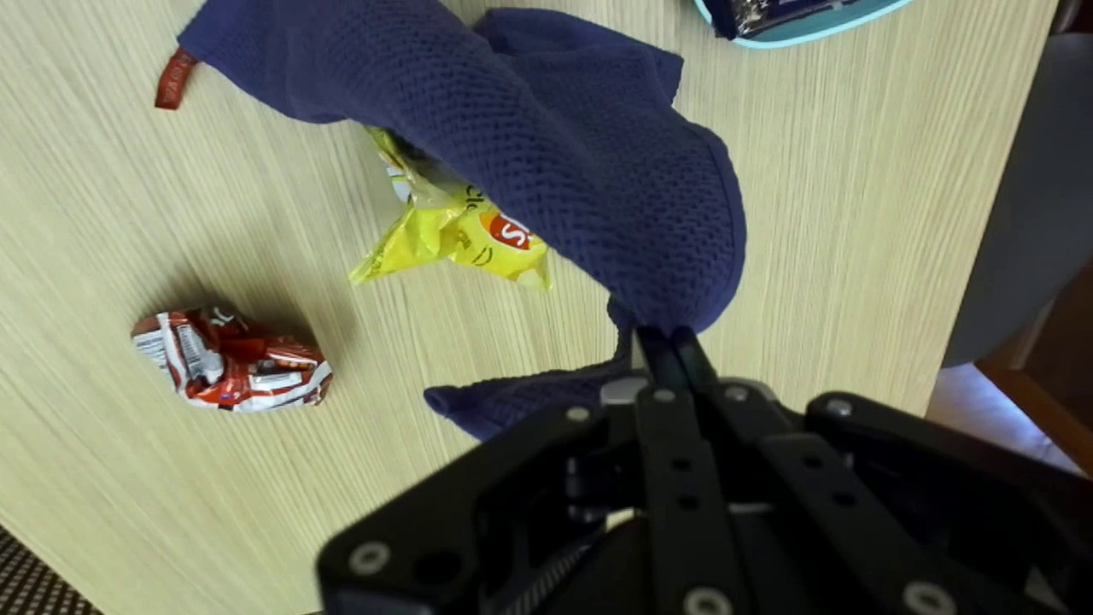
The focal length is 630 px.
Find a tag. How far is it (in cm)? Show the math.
Position in the image: (174, 79)
Endpoints: (162, 109), (186, 51)
Size in the image = √((186 − 162)² + (109 − 51)²) = 63 px
Actual size ≈ 4.0 cm
Depth = focal length × actual size / size in the image = 630 × 4.0 / 63 = 40.0 cm
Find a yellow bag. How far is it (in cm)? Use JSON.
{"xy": [500, 247], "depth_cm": 41.3}
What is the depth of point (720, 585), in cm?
7.2
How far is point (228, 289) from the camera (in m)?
0.472
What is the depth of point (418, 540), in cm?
8.9
